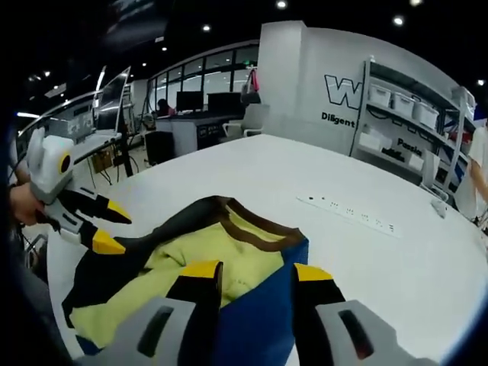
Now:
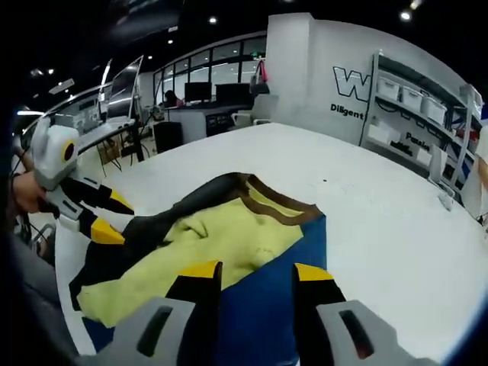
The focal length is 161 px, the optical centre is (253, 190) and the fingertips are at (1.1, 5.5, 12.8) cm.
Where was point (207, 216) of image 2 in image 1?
[186, 243]
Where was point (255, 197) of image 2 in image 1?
[236, 221]
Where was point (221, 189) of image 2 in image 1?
[202, 212]
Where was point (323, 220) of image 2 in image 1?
[306, 246]
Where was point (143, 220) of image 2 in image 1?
[130, 242]
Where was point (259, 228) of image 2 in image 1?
[238, 256]
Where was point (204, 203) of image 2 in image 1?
[187, 226]
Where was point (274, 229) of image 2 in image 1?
[253, 256]
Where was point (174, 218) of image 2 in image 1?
[156, 243]
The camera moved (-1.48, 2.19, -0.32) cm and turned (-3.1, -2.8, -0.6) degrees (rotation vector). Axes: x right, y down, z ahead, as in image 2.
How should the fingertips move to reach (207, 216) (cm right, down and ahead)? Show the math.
Match in image 1: (186, 243)
Lens distortion: too large to triangulate
Depth by eye ≈ 22.7 cm
Right of the camera ≈ -6.7 cm
Down from the camera ≈ 3.9 cm
Offset = (right, down, depth) - fingertips = (-6.7, 3.9, 22.7) - (1.1, 5.5, 12.8) = (-7.8, -1.6, 9.9) cm
Would the fingertips close on that exact spot? no
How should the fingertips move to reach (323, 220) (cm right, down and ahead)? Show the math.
Match in image 1: (306, 246)
Lens distortion: too large to triangulate
Depth by eye ≈ 23.2 cm
Right of the camera ≈ 11.0 cm
Down from the camera ≈ 4.7 cm
Offset = (right, down, depth) - fingertips = (11.0, 4.7, 23.2) - (1.1, 5.5, 12.8) = (9.9, -0.8, 10.4) cm
Would the fingertips close on that exact spot? no
